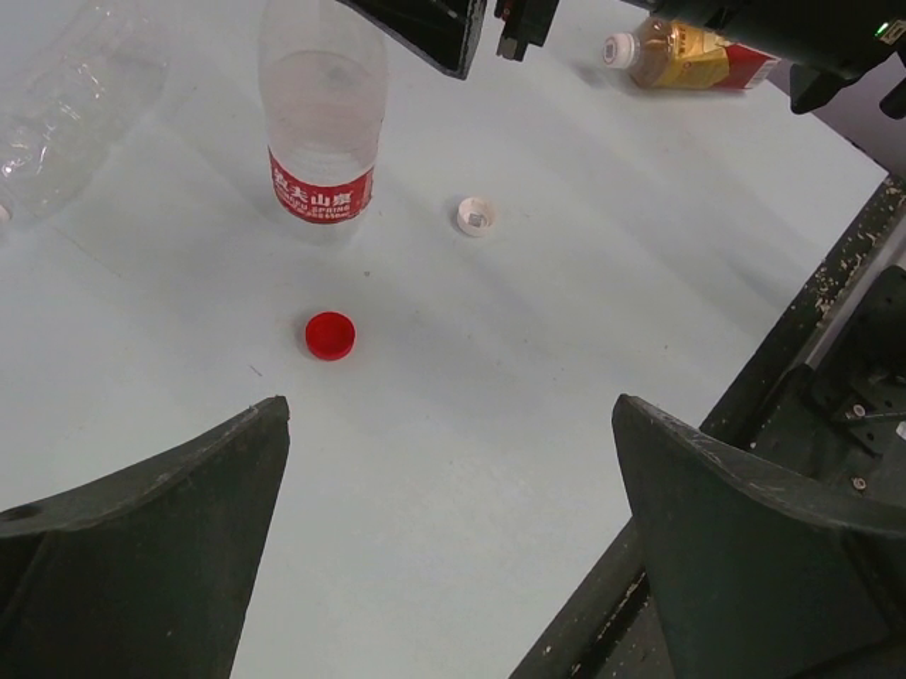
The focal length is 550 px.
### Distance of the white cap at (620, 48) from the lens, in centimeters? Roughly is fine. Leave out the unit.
51

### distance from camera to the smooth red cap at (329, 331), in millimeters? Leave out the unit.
368

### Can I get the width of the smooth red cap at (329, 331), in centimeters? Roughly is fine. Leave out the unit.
3

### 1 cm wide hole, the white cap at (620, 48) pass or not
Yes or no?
no

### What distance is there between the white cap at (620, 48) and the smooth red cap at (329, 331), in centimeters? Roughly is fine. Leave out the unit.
39

